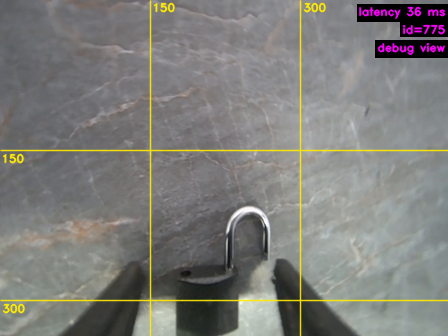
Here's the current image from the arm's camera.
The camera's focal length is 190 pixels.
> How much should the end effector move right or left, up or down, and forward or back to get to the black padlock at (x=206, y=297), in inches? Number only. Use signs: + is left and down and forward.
(-0.1, 0.1, -0.3)
